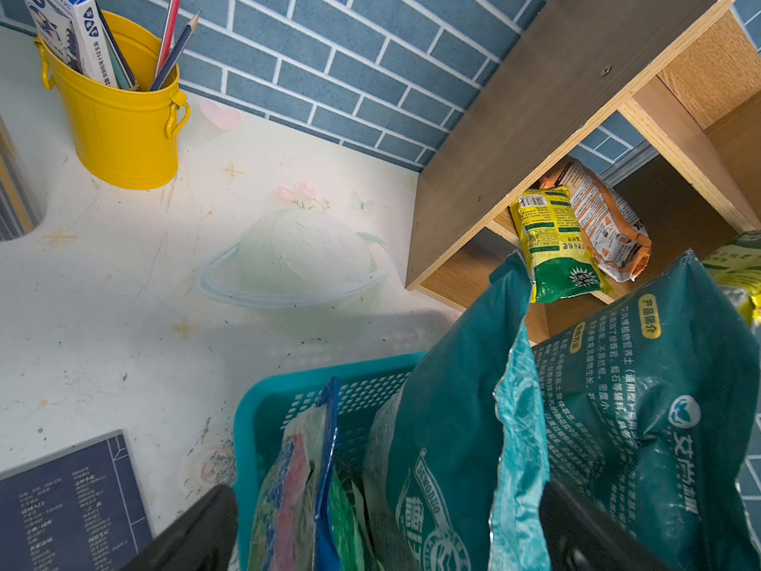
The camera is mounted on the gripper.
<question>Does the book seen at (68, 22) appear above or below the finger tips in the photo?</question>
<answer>In the photo, the book seen at (68, 22) is above the finger tips.</answer>
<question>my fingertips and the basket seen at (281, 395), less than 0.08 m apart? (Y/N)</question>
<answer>N.</answer>
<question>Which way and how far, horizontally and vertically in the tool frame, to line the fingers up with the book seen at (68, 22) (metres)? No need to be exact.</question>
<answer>Go 0.23 m left and 0.15 m up.</answer>
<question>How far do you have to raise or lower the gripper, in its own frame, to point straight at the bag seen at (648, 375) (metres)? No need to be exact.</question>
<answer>It's 0.03 m down.</answer>
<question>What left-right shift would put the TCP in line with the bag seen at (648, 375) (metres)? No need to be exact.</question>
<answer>That's 0.15 m right.</answer>
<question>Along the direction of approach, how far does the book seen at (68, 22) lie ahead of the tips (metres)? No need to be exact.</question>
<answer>That'd be 0.23 m.</answer>
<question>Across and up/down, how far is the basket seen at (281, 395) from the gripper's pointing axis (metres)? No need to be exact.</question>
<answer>You'd move 0.09 m left and 0.09 m down.</answer>
